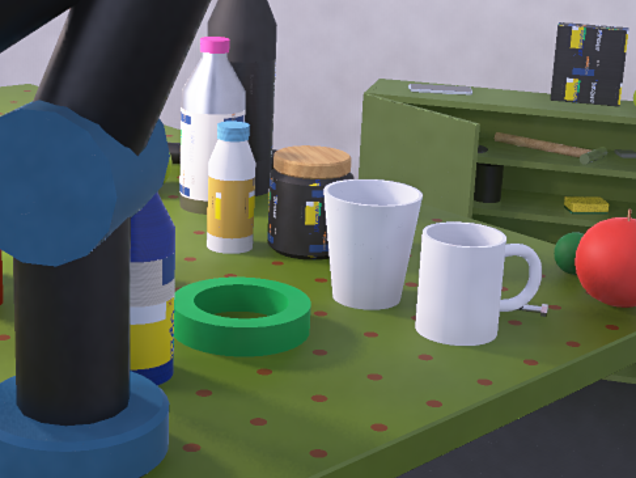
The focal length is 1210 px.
More than 60 centimeters between the camera and the cup at (369, 240)? -> yes
More than 300 centimeters between the camera and the bottle at (230, 190)? -> no
More than 200 centimeters between the camera and the jar at (302, 199)? -> no
More than 170 centimeters between the camera and the mug at (467, 282)? -> no
More than 89 centimeters between the camera and the point at (207, 76)? -> yes
More than 50 centimeters between the camera and the point at (393, 223)? -> yes
